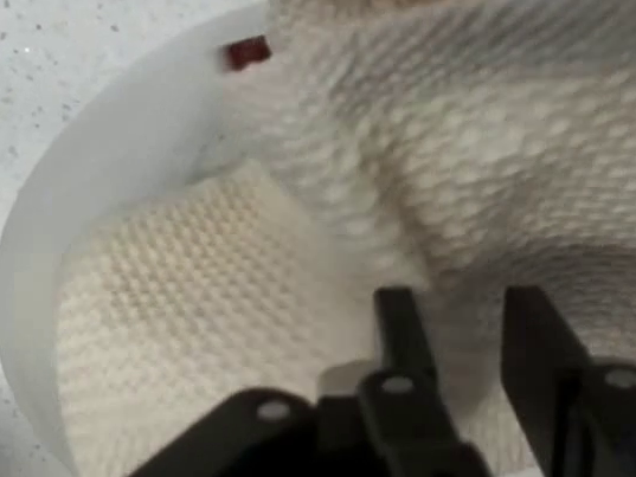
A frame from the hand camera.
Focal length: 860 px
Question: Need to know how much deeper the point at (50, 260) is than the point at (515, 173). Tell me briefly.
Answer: Approximately 61mm.

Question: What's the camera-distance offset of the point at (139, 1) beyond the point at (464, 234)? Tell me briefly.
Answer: That's about 109mm.

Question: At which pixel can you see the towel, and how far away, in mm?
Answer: (511, 133), 159mm

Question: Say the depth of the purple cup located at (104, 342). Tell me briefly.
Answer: I can't see the purple cup here.

